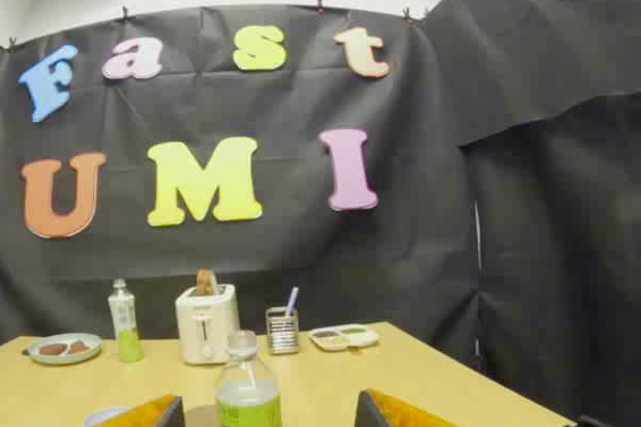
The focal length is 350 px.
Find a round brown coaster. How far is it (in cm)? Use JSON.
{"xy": [202, 420], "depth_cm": 45.3}
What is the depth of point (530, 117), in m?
0.665
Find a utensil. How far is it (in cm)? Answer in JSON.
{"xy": [283, 332], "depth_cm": 77.0}
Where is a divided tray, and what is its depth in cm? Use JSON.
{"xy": [346, 337], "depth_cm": 78.6}
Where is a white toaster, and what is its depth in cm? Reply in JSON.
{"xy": [208, 322], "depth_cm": 69.0}
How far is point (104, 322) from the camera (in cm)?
95.8
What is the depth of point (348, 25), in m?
1.027
